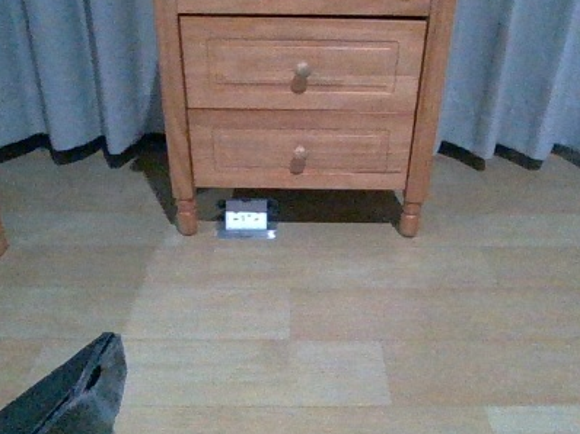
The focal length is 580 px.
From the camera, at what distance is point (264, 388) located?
2.576 ft

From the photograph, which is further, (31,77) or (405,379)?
(31,77)

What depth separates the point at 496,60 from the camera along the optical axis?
3.872ft

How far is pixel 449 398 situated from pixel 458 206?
557mm

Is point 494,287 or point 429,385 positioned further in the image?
point 494,287

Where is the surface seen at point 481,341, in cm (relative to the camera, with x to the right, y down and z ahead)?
(29.2, 19.0, 87.4)

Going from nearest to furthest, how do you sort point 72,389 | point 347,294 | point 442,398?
point 72,389 < point 442,398 < point 347,294

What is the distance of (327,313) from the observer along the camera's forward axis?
3.057 ft

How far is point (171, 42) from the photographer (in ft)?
2.94

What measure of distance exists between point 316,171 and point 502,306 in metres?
0.38

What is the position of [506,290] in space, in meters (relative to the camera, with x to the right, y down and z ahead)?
(0.373, 0.127, 0.990)

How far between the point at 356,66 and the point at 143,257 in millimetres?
502

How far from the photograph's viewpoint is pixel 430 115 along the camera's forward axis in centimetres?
93.5

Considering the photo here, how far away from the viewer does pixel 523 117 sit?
125.9 cm

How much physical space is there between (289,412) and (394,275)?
363 millimetres

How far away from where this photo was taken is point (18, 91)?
50.08 inches

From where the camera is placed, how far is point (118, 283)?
99.2cm
